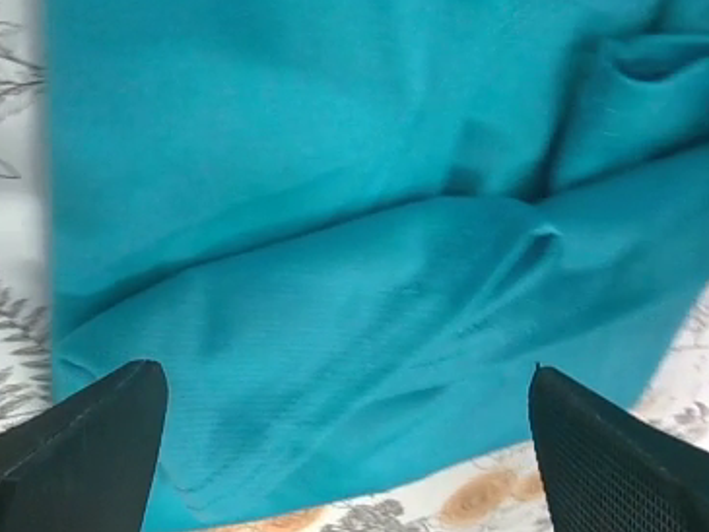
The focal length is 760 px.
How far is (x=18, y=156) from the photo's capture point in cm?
16.2

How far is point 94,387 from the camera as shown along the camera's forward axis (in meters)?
0.125

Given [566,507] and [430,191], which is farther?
[430,191]

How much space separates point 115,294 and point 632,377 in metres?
0.206

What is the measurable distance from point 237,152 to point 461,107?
0.192 ft

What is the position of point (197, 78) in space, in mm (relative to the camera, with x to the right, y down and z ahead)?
(-34, -40, 164)

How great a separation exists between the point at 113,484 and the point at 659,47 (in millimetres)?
176

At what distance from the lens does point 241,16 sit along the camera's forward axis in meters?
0.160

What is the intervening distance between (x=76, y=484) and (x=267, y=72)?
0.328 ft

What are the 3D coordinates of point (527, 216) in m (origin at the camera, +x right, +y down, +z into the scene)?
(0.045, -0.013, 0.200)

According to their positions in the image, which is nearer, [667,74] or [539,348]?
[667,74]

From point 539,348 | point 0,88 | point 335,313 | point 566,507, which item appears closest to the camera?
point 566,507

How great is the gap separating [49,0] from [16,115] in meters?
0.027

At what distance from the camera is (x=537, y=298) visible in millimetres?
224

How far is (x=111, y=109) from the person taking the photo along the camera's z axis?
161 mm

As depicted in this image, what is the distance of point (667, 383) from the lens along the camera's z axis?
1.225ft

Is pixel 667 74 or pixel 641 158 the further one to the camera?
pixel 641 158

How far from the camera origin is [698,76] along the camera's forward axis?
8.27 inches

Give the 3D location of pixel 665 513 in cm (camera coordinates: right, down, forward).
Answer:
(3.5, 2.8, 8.4)

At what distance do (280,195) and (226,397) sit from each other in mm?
53

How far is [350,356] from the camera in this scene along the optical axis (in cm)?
20.4

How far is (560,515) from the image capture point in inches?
4.94

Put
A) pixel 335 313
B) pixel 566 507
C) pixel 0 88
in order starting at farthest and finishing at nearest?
pixel 335 313
pixel 0 88
pixel 566 507
